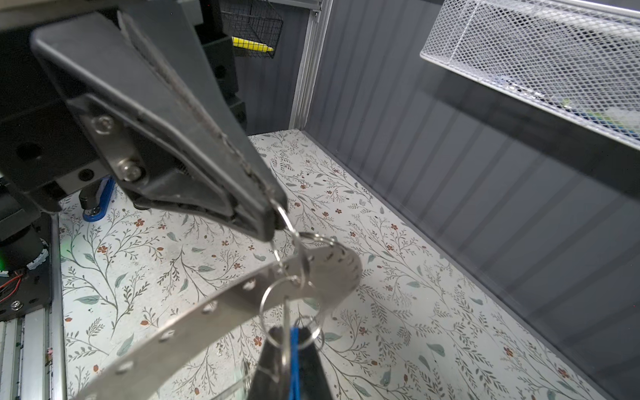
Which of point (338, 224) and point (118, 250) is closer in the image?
point (118, 250)

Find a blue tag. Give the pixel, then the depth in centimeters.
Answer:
(295, 372), 7.1 centimeters

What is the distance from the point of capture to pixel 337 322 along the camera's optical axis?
0.456 meters

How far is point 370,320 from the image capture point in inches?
18.80

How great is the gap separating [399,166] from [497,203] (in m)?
0.234

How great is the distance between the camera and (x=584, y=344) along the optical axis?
539 millimetres

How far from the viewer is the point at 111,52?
0.066 meters

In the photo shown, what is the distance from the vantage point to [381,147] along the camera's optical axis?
76.5 centimetres

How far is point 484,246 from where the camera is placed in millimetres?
623

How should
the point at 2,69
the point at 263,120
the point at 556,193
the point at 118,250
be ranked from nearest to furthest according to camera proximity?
the point at 2,69
the point at 118,250
the point at 556,193
the point at 263,120

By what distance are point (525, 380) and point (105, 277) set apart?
725 mm

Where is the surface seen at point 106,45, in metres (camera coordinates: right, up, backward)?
(-0.062, 0.042, -0.067)

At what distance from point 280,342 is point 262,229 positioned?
0.036 m

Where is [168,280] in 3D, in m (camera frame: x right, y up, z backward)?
(-0.266, -0.132, -0.421)

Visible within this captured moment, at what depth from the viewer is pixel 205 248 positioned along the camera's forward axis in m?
0.485

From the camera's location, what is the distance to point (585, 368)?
540 millimetres

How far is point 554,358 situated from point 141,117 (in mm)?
726

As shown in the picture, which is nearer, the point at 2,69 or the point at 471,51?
the point at 2,69
